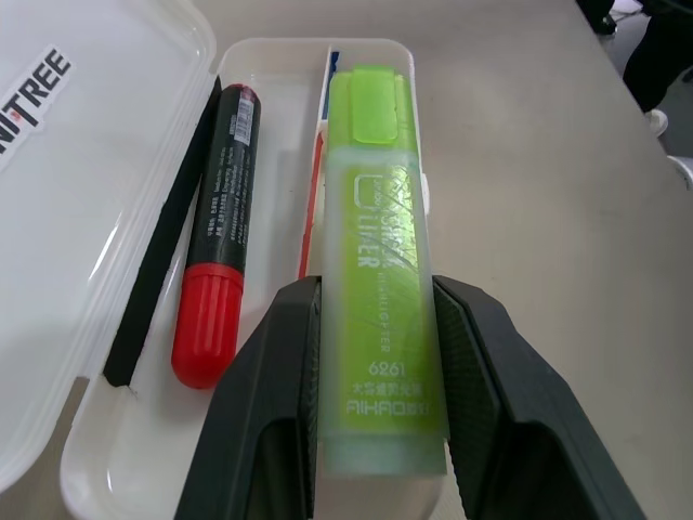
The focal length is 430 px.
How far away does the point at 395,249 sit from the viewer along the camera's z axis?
0.094m

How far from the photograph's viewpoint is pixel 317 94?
190 millimetres

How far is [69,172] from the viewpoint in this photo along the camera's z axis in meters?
0.124

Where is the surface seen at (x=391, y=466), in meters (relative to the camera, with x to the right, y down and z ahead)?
(0.008, 0.036, 0.075)

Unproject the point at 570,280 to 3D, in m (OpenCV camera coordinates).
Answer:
(0.076, 0.006, 0.143)

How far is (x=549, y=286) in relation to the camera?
0.142m

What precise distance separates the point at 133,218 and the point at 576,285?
0.145 m

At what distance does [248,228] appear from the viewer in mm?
142

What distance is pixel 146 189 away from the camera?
140mm

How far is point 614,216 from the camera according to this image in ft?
0.522

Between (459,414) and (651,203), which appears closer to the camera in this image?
(459,414)

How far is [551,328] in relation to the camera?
0.133 meters

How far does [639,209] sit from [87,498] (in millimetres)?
198

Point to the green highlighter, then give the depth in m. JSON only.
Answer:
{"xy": [382, 272], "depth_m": 0.091}

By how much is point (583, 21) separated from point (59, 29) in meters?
0.258

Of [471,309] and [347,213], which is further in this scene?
[347,213]

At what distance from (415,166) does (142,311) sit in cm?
8.8

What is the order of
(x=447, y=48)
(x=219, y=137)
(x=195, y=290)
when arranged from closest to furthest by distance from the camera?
1. (x=195, y=290)
2. (x=219, y=137)
3. (x=447, y=48)
